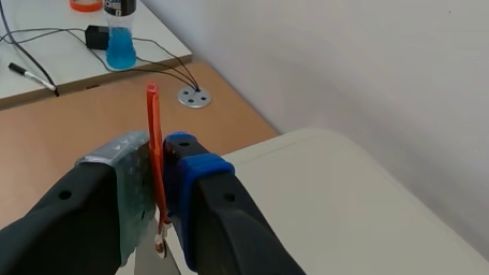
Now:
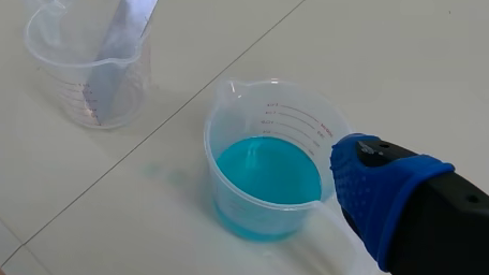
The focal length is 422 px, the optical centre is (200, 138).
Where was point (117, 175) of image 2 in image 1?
out of view
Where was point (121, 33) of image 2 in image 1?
out of view
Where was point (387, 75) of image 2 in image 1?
out of view
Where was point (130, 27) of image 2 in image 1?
out of view
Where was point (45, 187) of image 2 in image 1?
out of view
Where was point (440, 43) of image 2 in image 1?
out of view
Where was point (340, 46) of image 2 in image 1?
out of view
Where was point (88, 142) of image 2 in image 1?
out of view
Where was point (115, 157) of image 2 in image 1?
out of view
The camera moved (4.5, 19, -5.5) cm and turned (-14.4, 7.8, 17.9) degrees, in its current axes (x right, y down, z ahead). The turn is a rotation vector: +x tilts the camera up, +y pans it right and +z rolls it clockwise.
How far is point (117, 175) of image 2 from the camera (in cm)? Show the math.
Match in image 1: out of view, so can't triangulate
Estimated depth ≈ 33.7 cm
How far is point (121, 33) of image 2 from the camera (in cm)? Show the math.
Match in image 1: out of view, so can't triangulate
Estimated depth ≈ 32.8 cm
